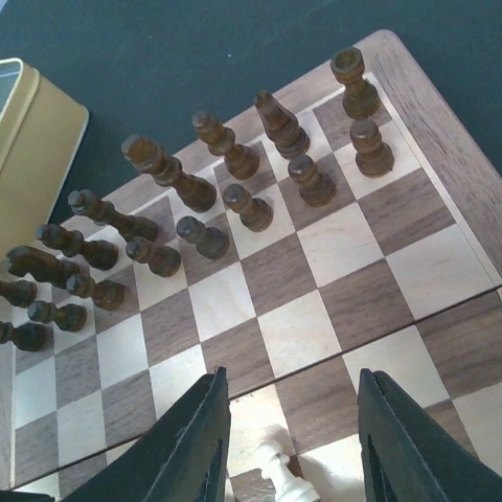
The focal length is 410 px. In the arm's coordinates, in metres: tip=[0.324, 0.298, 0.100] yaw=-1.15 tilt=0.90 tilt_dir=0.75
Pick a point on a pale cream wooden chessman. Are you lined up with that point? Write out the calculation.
Pale cream wooden chessman: pixel (272, 459)
Where the gripper would land if lowered vertically: (359, 403)
Error right in the picture ≈ -0.032 m
Error up in the picture ≈ -0.020 m
Picture right, in the arm's axes = (cos(yaw), sin(yaw)) = (cos(-1.15), sin(-1.15)) = (0.408, -0.913)
Picture up, in the arm's axes = (-sin(yaw), cos(yaw)) = (0.913, 0.408)
Move = error right · picture right + error up · picture up = -0.032 · (0.408, -0.913) + (-0.020) · (0.913, 0.408) = (-0.031, 0.021) m
New position = tip + move = (0.324, 0.298) + (-0.031, 0.021) = (0.293, 0.319) m
Distance to move = √((-0.031)² + 0.021²) = 0.037 m
Lined up (within 0.02 m)? 0.037 ≥ 0.02, so no
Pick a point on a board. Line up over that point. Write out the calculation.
Board: pixel (409, 243)
Where the gripper would land if lowered vertically: (359, 403)
Error right in the picture ≈ 0.025 m
Error up in the picture ≈ 0.061 m
Picture right, in the arm's axes = (cos(yaw), sin(yaw)) = (cos(-1.15), sin(-1.15)) = (0.408, -0.913)
Picture up, in the arm's axes = (-sin(yaw), cos(yaw)) = (0.913, 0.408)
Move = error right · picture right + error up · picture up = 0.025 · (0.408, -0.913) + 0.061 · (0.913, 0.408) = (0.066, 0.002) m
New position = tip + move = (0.324, 0.298) + (0.066, 0.002) = (0.390, 0.300) m
Distance to move = √(0.066² + 0.002²) = 0.066 m
Lined up already (within 0.02 m)? 0.066 ≥ 0.02, so no
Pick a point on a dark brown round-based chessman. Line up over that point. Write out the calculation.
Dark brown round-based chessman: pixel (374, 159)
Where the gripper would land if lowered vertically: (359, 403)
Error right in the picture ≈ 0.016 m
Error up in the picture ≈ 0.096 m
Picture right, in the arm's axes = (cos(yaw), sin(yaw)) = (cos(-1.15), sin(-1.15)) = (0.408, -0.913)
Picture up, in the arm's axes = (-sin(yaw), cos(yaw)) = (0.913, 0.408)
Move = error right · picture right + error up · picture up = 0.016 · (0.408, -0.913) + 0.096 · (0.913, 0.408) = (0.094, 0.025) m
New position = tip + move = (0.324, 0.298) + (0.094, 0.025) = (0.418, 0.323) m
Distance to move = √(0.094² + 0.025²) = 0.097 m
Lined up already (within 0.02 m)? 0.097 ≥ 0.02, so no
